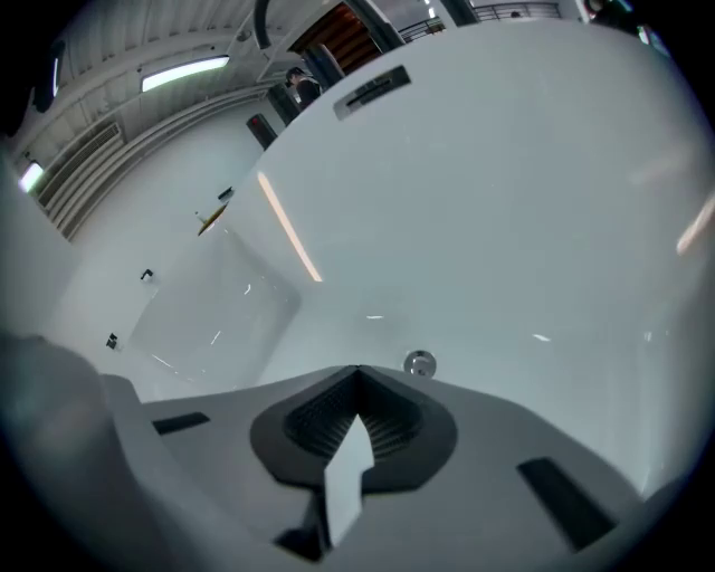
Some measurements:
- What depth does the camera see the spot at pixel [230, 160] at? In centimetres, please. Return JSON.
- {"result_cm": 210.6}
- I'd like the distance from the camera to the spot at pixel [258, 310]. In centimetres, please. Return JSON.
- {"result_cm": 64.0}
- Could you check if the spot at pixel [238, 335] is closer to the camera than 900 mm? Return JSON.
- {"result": true}
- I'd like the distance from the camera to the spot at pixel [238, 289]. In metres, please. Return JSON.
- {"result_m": 0.613}
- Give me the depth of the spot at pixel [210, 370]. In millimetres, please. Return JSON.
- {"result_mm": 491}
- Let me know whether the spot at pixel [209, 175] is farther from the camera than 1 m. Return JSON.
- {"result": true}
